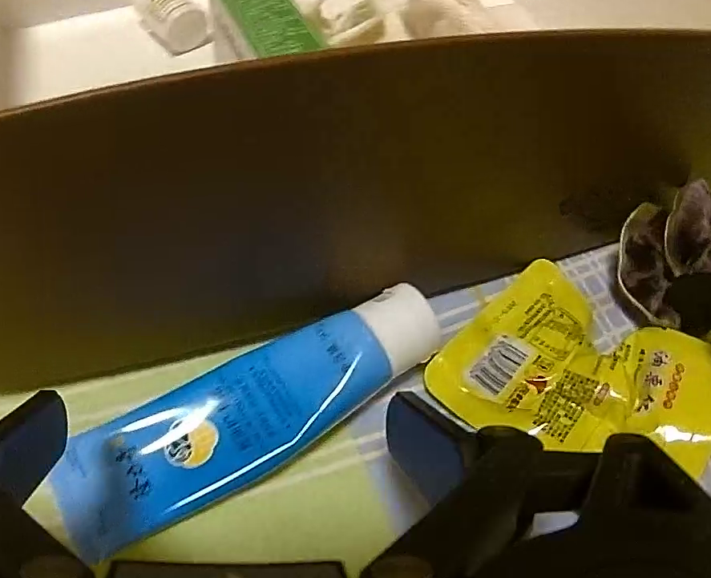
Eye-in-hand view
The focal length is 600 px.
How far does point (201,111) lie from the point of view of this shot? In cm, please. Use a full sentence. The z-distance from the camera to point (201,111) is 12.0 centimetres.
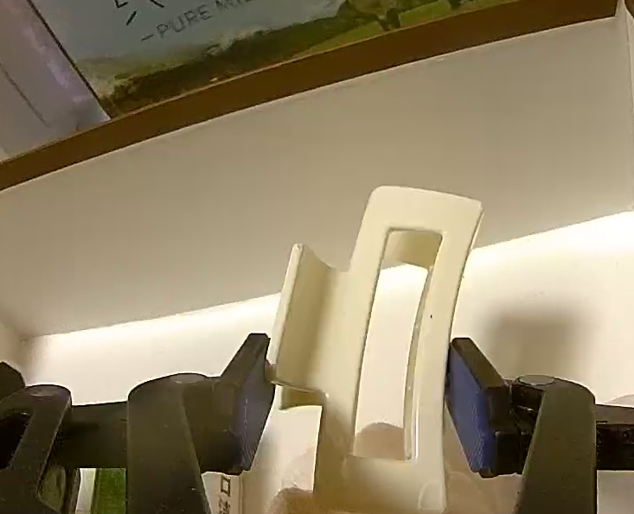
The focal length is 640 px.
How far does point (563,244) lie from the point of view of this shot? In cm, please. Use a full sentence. The z-distance from the camera to point (563,244) is 26.4 centimetres.
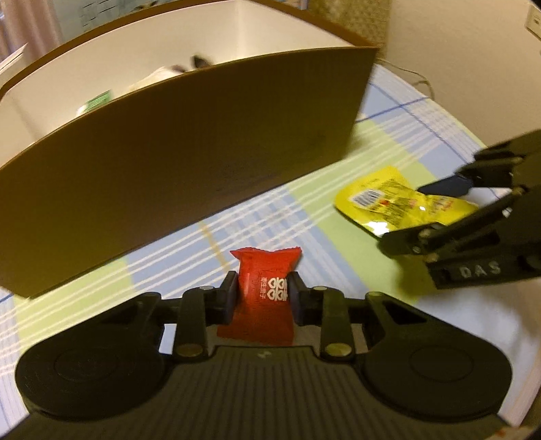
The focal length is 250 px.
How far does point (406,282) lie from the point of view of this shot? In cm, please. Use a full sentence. The z-distance from the camera to point (406,282) is 17.1 centimetres.
